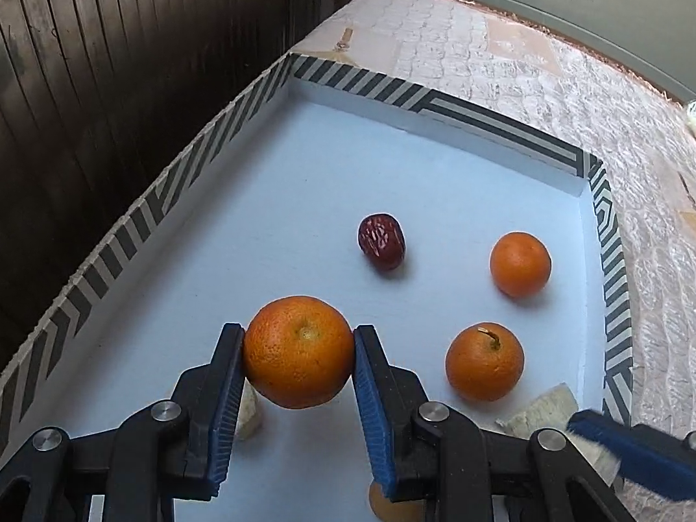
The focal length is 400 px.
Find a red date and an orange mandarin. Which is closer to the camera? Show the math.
Red date: at (381, 242), depth ≈ 17.7 cm
Orange mandarin: at (299, 351), depth ≈ 10.3 cm
Depths: 10.3 < 17.7
Closer: orange mandarin
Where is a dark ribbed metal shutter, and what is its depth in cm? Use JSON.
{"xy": [43, 47], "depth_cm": 21.0}
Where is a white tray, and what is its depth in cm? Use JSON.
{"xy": [432, 111], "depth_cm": 23.7}
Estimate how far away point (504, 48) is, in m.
0.375
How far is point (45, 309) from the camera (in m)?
0.290
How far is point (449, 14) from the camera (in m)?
0.428
